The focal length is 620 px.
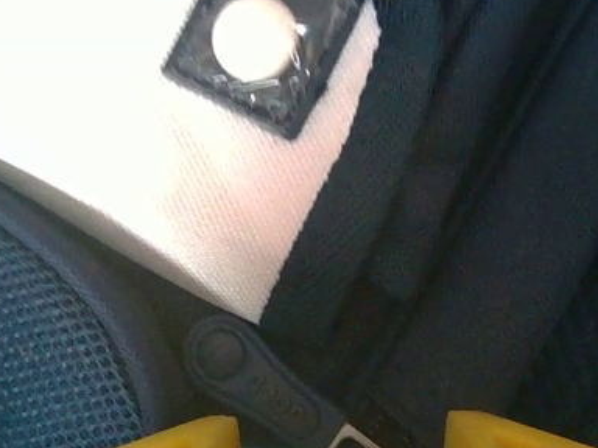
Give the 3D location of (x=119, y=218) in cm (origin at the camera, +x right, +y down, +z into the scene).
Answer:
(-2.8, -0.1, 9.8)

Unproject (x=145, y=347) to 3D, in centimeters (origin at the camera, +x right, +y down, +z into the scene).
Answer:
(-2.3, 1.9, 9.4)

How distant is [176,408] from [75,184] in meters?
0.040

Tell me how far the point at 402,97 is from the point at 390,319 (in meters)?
0.037

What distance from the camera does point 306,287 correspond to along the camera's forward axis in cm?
9.7

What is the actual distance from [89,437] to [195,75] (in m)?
0.058

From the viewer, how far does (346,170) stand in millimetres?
96

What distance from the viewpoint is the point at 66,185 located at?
10.2 centimetres

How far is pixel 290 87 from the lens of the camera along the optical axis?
0.095 m

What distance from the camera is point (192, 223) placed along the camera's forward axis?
3.84 inches

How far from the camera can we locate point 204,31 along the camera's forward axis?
0.098 metres

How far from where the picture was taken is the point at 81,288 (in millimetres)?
95

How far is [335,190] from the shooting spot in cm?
9.6

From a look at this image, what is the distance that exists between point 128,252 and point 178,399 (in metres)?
0.024

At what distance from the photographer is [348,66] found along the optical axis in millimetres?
95

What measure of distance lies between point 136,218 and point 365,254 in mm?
36

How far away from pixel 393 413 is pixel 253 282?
0.033 metres

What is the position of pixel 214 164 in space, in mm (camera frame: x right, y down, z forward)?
(-13, -10, 99)
